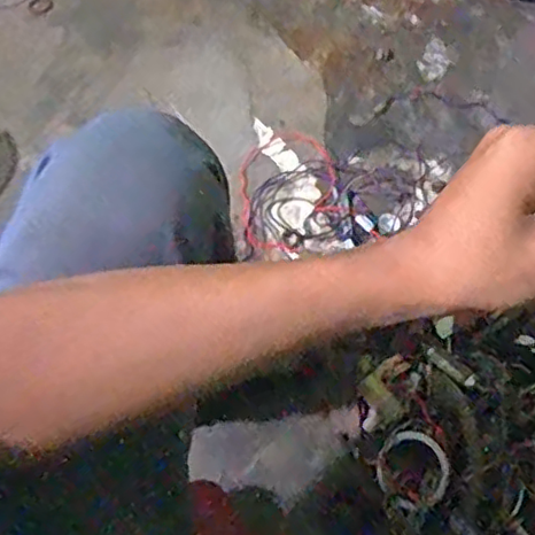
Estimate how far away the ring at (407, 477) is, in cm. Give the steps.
Opposite edges: (413, 429), (413, 513)
True size ≈ 9.5 cm
Apparent size = 513 - 429 = 84 px
Focal length ≈ 680 px
Distance = focal length × true size / apparent size = 680 × 9.5 / 84 = 76.9 cm
